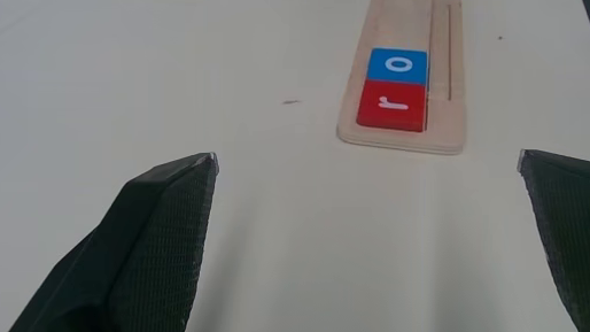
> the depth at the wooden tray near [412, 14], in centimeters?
About 29.7cm from the camera.
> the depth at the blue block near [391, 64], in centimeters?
About 23.4cm from the camera.
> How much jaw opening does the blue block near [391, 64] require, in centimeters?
Roughly 3.0cm.
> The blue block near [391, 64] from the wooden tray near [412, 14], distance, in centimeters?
Just about 7.8cm.
